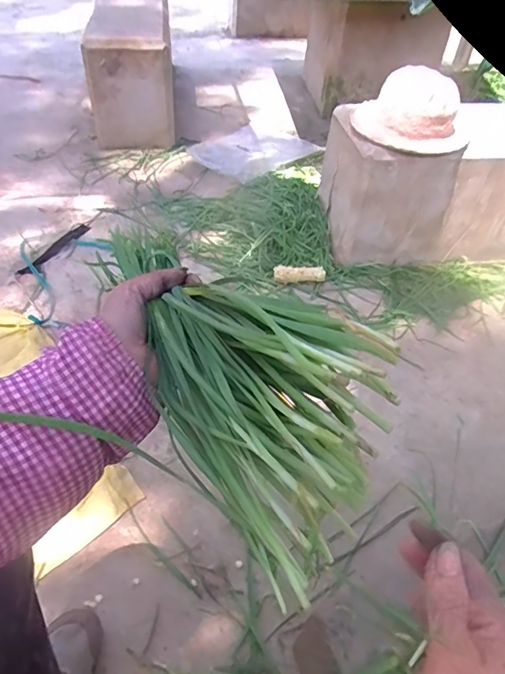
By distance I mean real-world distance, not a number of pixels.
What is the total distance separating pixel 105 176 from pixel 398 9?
1.137 meters

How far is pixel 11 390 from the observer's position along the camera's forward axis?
309 millimetres

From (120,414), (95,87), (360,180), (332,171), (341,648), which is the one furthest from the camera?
(95,87)

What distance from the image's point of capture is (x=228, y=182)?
1579 millimetres

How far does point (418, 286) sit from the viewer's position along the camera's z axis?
1187mm

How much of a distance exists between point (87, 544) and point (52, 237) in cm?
91.4

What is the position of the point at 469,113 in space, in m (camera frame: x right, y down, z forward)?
(0.526, -0.540, 1.149)

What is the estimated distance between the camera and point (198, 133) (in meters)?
2.080

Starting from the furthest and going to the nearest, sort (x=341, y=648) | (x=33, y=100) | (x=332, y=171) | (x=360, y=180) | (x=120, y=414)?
(x=33, y=100) → (x=332, y=171) → (x=360, y=180) → (x=341, y=648) → (x=120, y=414)

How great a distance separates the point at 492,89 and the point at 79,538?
7.602ft

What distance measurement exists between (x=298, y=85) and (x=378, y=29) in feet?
1.987

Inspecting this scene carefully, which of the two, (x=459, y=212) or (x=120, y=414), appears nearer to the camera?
(x=120, y=414)

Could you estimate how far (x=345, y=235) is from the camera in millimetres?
1182

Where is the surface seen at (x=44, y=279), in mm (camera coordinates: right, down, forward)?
(-519, -143, 1184)

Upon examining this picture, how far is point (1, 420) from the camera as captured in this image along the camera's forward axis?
29.8 cm

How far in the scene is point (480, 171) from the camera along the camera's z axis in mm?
1075

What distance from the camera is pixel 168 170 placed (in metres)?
1.644

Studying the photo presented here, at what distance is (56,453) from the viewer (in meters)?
0.312

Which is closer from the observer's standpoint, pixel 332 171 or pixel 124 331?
pixel 124 331

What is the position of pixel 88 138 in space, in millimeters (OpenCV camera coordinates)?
(-603, -729, 1747)

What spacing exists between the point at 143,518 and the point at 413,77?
103.0 cm

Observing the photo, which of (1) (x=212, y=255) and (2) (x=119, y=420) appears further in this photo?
(1) (x=212, y=255)

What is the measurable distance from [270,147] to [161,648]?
148.9 centimetres
